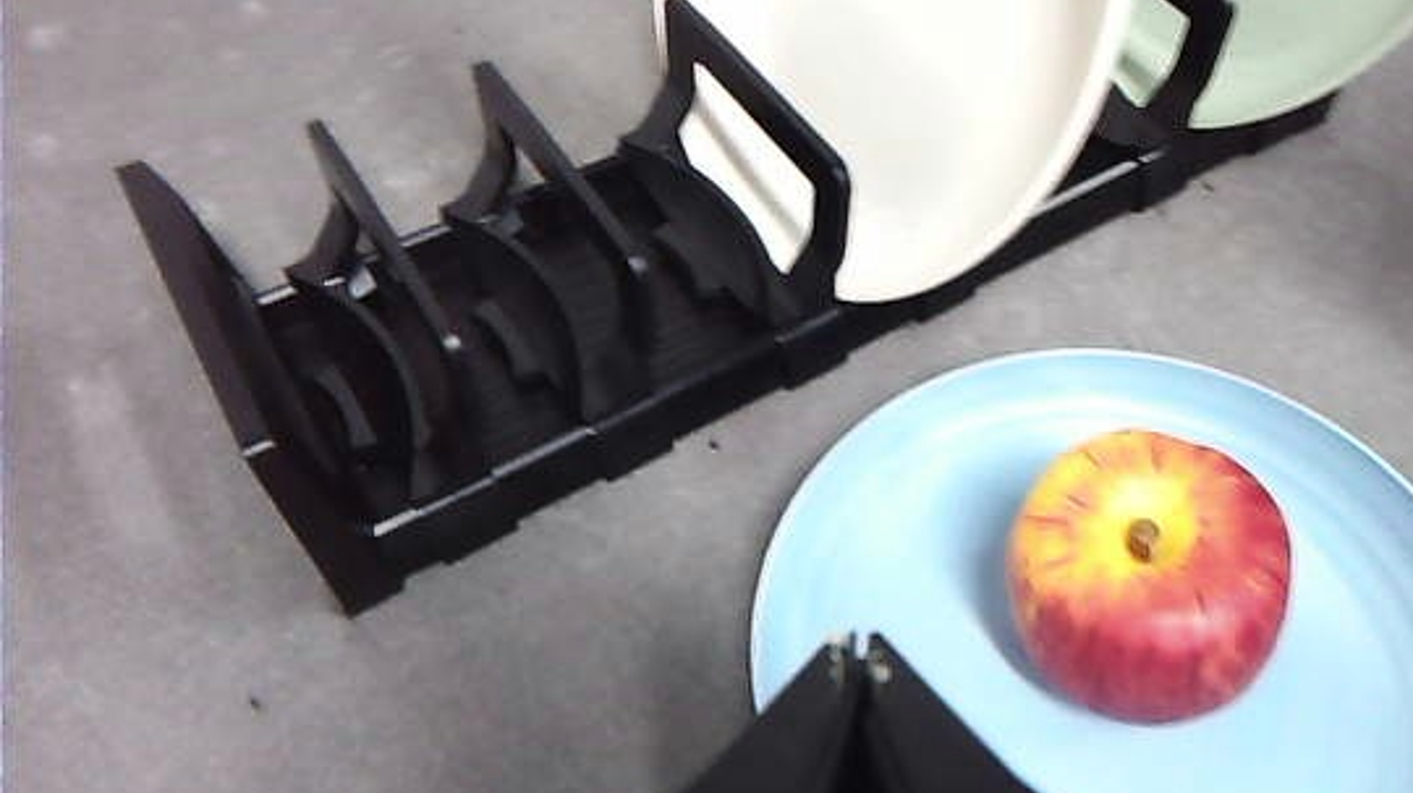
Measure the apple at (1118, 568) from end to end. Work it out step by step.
True size ≈ 6.8 cm
Edges: (1010, 532), (1281, 622)
Apparent size = sqrt((1281 - 1010)^2 + (622 - 532)^2) = 286 px
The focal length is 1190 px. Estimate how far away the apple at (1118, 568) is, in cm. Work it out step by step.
Depth = focal length * true size / apparent size = 1190 * 6.8 / 286 = 28.3 cm
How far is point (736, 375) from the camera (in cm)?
37.8
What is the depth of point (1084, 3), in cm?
30.8
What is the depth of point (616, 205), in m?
0.43
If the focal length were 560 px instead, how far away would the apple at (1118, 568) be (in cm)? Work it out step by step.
Depth = focal length * true size / apparent size = 560 * 6.8 / 286 = 13.3 cm
